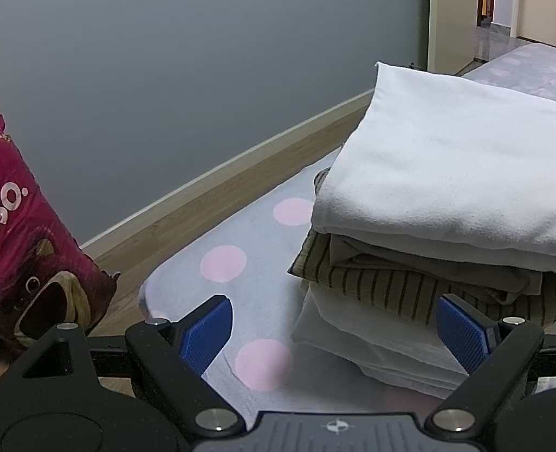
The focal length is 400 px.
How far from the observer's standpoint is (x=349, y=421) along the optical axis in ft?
0.204

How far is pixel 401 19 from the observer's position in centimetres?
191.6

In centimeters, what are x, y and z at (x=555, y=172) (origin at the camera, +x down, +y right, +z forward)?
(-2.9, 15.6, 18.8)

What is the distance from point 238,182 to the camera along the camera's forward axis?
5.594 ft

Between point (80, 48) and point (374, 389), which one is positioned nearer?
point (374, 389)

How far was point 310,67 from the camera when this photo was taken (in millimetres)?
1712

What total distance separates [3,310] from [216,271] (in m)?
0.817

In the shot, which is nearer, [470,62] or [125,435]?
[125,435]

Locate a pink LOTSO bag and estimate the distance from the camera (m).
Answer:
(4,223), 0.899 m

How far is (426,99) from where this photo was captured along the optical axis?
277mm

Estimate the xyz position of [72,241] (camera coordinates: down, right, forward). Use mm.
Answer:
(55, -660, 1167)

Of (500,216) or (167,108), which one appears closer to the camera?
(500,216)

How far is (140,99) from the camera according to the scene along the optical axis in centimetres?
129.9

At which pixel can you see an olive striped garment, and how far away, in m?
(388, 282), 0.274 m

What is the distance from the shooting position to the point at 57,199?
1.251m

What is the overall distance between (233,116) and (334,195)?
1.445 meters

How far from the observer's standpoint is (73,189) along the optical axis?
127.7 centimetres

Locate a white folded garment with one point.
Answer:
(464, 174)

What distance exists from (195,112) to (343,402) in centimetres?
132.8

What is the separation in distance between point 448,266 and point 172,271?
385mm
